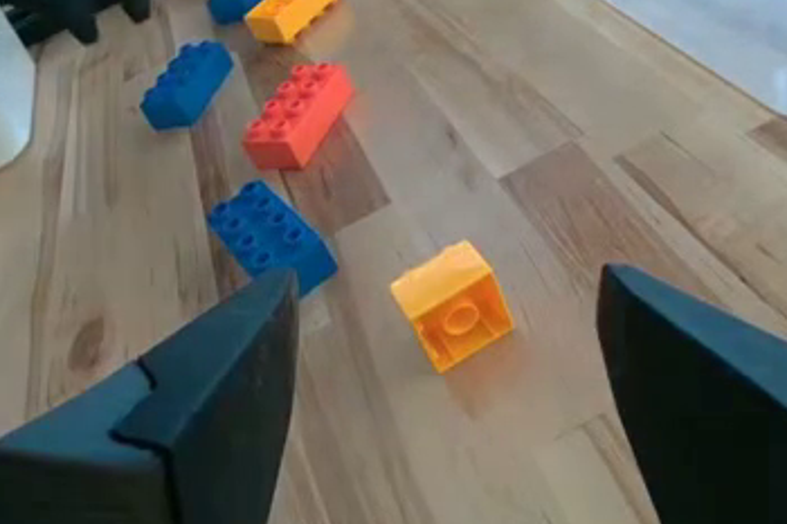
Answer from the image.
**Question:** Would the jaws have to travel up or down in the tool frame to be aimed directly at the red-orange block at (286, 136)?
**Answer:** It's down in the gripper's frame.

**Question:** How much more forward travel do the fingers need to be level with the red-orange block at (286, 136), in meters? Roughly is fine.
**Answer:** Around 0.26 m to go.

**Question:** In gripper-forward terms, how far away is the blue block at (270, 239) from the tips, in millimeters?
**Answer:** About 186 mm, forward only.

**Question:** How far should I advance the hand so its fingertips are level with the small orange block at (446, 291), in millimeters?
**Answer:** 117 mm ahead.

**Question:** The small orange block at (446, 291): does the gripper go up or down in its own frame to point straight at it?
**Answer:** The gripper should go down.

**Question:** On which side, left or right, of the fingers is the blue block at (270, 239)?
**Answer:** Left, I think.

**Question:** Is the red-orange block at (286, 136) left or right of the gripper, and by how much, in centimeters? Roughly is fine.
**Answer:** Best guess: 6 cm to the left.

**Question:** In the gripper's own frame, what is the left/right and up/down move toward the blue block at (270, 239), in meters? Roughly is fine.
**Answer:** You'd move 0.06 m to the left and 0.08 m down.

